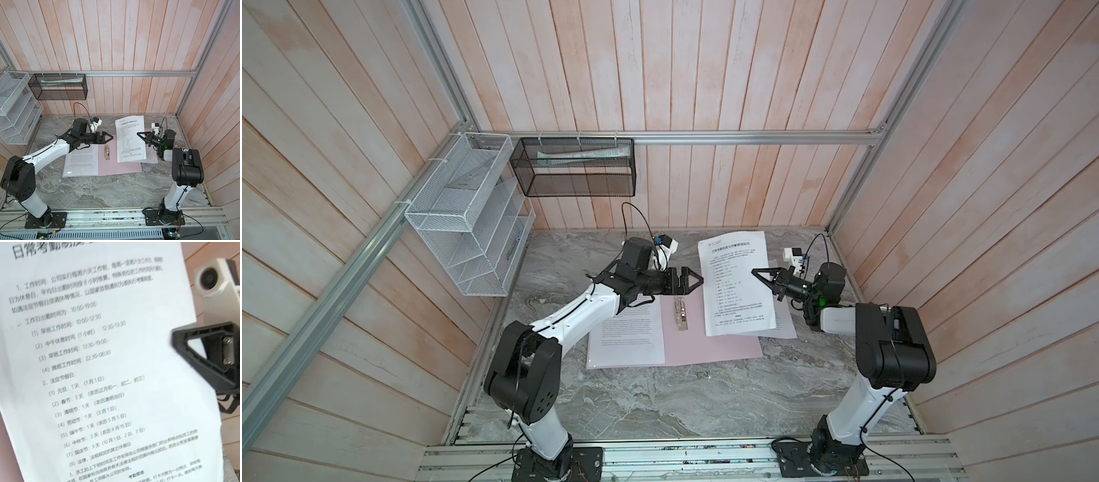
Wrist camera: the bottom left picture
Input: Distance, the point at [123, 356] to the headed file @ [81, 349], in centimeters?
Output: 3.8 cm.
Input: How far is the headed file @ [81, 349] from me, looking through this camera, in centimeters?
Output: 21.8 cm.
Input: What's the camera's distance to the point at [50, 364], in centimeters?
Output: 21.2 cm.
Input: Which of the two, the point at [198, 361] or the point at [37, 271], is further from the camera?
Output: The point at [198, 361].
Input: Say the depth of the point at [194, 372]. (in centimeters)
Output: 26.1 cm.
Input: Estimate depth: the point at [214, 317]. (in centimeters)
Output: 32.0 cm.
